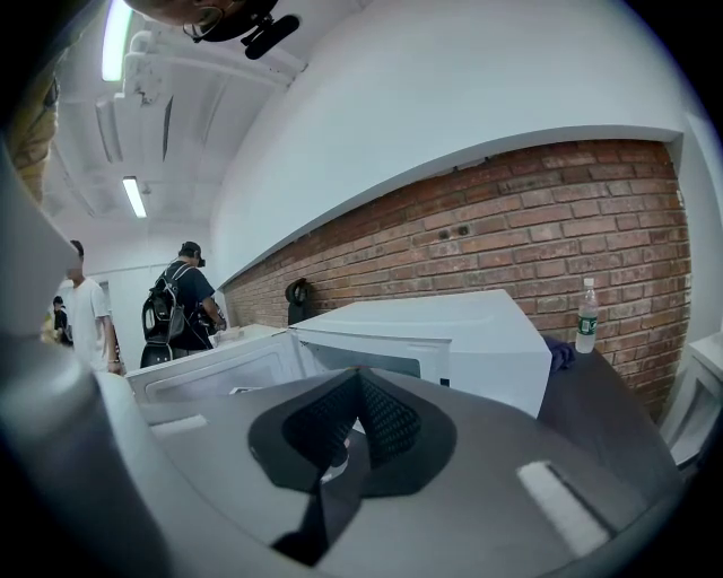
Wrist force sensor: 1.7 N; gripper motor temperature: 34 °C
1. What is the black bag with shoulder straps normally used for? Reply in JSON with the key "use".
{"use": "carrying belongings on the back"}
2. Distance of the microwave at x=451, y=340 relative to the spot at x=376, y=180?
About 60.9 cm.
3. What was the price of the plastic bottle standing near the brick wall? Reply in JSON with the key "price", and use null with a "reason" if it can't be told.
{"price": null, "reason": "The photo doesn't show what the bottle cost."}
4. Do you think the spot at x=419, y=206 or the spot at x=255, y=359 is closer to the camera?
The spot at x=255, y=359.
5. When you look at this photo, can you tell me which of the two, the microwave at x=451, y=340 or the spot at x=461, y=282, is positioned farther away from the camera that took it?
The spot at x=461, y=282.
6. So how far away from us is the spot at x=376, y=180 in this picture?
About 57.5 cm.
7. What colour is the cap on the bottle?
White
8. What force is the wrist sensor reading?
1.7 N
